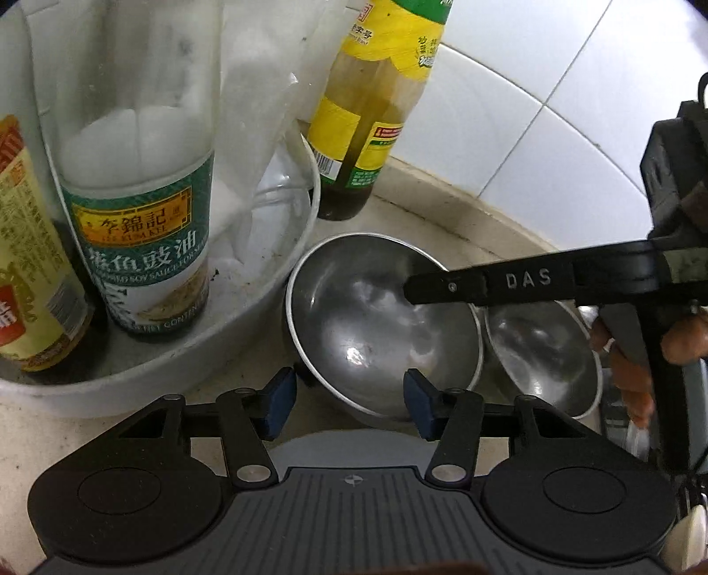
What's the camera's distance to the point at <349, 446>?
Its depth is about 14.5 cm.

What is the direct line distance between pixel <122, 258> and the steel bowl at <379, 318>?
Around 13.9 cm, point to point.

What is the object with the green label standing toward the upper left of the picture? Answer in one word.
Bottle

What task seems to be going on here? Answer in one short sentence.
Someone seems to be using hand-held grippers to handle metal bowls on a counter.

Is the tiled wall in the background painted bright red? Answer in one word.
No

